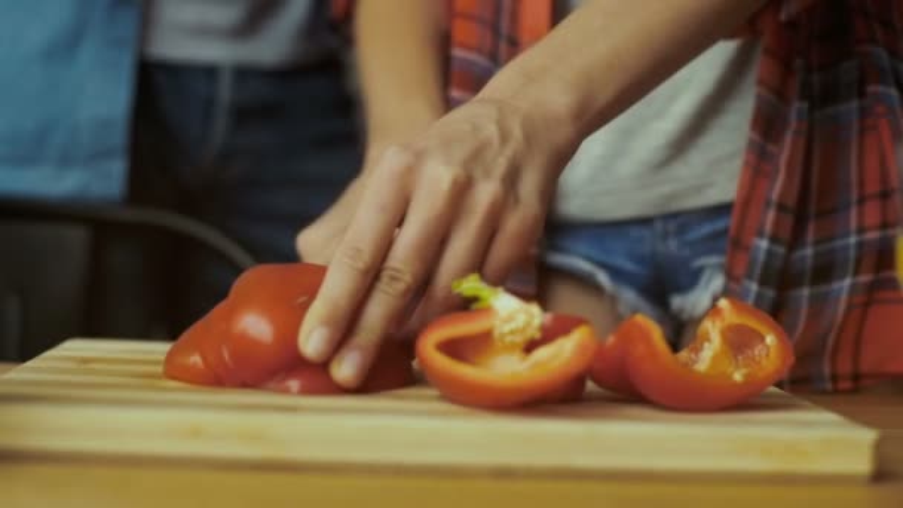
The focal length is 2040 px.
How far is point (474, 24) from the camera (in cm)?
109.3
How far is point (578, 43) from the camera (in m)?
0.903
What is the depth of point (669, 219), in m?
1.072
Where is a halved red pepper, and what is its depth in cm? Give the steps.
Location: (271, 337)
Endpoints: (184, 331), (410, 352)
Size in pixels = sqrt((410 - 184)**2 + (352 - 331)**2) = 227 px
Physical size ~ 9.5 cm
Distance = focal length * physical size / size in pixels = 2040 * 9.5 / 227 = 85.4 cm
